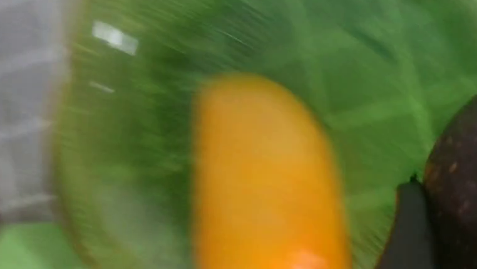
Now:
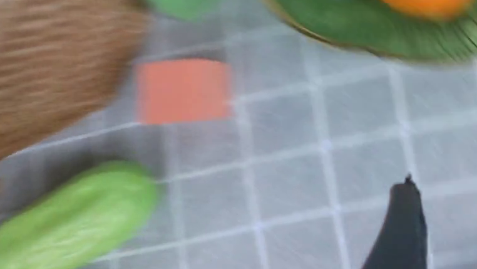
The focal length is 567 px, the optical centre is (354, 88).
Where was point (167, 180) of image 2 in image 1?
out of view
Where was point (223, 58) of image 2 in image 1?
out of view
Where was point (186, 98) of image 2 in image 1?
out of view
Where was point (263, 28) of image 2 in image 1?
out of view
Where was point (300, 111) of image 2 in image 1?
out of view
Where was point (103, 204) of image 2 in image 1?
out of view
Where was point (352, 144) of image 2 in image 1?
out of view
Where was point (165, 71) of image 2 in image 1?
out of view
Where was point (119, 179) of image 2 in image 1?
out of view
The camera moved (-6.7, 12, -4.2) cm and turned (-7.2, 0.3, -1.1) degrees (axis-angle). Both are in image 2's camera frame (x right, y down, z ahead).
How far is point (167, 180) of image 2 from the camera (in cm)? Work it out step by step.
In image 1: out of view, so can't triangulate
Depth ≈ 35.0 cm
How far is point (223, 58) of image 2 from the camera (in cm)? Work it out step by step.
In image 1: out of view, so can't triangulate
Depth ≈ 34.8 cm
